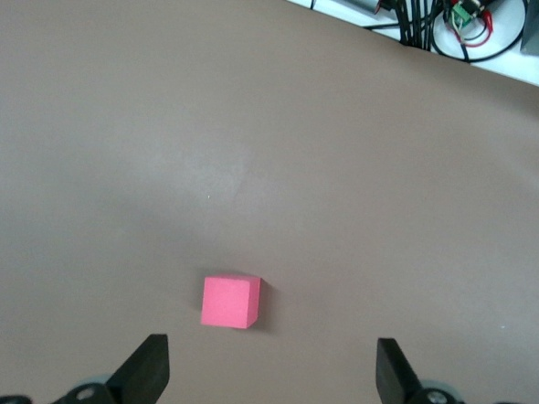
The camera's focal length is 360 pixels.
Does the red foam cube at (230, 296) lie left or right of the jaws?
left
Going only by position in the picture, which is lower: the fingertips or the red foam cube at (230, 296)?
The fingertips.
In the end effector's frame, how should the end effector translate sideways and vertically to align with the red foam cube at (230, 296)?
0.070 m left / 0.053 m down.
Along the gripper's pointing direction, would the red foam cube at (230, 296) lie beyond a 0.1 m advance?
Yep.
